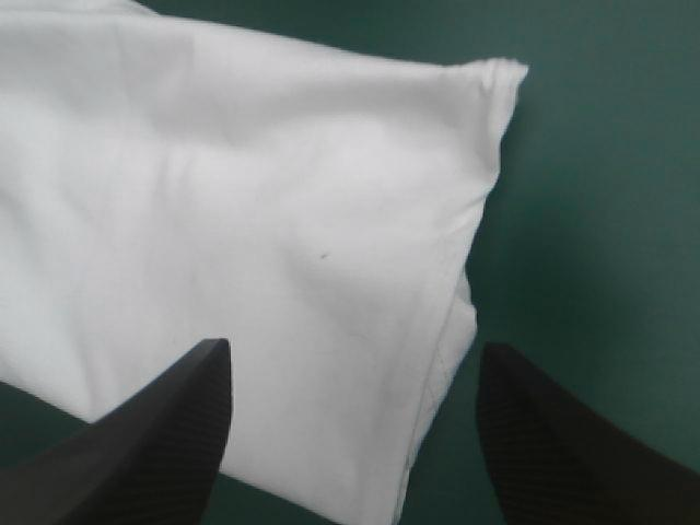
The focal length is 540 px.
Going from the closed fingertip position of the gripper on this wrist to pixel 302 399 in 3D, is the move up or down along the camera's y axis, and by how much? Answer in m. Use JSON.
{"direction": "down", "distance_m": 0.032}

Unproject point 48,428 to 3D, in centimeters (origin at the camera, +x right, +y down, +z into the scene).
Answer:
(-14.4, 9.2, 26.1)

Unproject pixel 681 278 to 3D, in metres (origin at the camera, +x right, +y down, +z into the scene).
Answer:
(0.109, 0.013, 0.178)

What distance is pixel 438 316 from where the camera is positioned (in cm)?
19.6

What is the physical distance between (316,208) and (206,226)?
5.1 cm

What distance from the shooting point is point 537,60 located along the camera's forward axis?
191 millimetres

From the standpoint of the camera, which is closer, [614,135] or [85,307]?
[614,135]

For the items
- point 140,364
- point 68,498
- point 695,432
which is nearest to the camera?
point 68,498

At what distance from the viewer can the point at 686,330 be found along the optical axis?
7.00 inches

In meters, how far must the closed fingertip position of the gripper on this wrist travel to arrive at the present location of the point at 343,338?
0.086

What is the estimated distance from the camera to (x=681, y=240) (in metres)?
0.178

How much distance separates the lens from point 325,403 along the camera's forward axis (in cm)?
21.2

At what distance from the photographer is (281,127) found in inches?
8.53

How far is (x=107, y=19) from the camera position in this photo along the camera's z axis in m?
0.243

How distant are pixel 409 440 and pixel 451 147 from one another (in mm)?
107

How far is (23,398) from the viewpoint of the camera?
264mm

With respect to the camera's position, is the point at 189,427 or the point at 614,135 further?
the point at 614,135

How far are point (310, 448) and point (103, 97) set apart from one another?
0.176 metres

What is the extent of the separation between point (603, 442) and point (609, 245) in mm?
120

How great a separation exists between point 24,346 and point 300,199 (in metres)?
0.160

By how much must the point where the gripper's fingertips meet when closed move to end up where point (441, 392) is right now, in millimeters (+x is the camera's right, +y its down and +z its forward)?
(32, 24, 73)

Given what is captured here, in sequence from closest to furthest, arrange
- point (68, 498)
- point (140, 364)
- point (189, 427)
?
point (68, 498) < point (189, 427) < point (140, 364)

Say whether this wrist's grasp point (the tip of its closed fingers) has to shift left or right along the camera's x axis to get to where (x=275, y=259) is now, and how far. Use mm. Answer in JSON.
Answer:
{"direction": "left", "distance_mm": 31}

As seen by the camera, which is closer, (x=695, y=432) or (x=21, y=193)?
(x=695, y=432)

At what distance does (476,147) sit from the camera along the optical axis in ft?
0.594

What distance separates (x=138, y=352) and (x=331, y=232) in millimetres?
107

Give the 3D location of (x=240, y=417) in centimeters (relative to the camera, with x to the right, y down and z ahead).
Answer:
(-4.5, 7.5, 22.5)
